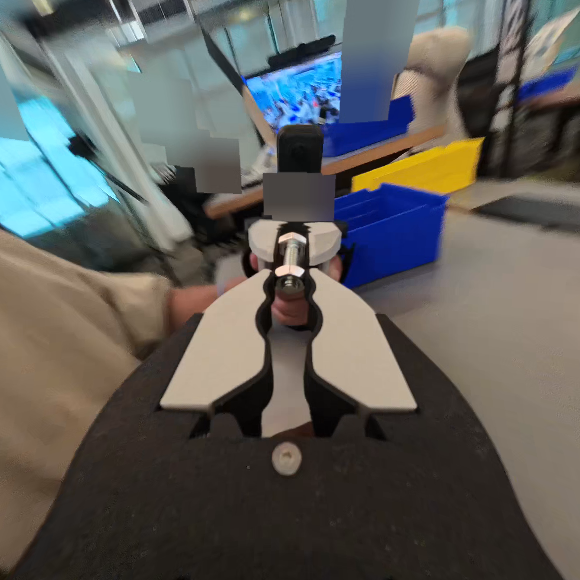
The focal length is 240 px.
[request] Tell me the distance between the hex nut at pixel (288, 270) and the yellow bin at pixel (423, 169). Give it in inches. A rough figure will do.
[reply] ~25 inches.
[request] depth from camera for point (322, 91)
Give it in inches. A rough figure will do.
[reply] ~130 inches.
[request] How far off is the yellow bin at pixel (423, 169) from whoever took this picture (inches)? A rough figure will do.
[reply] ~23 inches.
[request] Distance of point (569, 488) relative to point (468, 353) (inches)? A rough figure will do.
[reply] ~4 inches.
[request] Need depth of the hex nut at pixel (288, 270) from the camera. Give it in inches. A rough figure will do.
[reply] ~5 inches.
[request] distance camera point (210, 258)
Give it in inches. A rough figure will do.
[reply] ~126 inches.
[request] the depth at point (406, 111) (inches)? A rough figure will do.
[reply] ~31 inches.
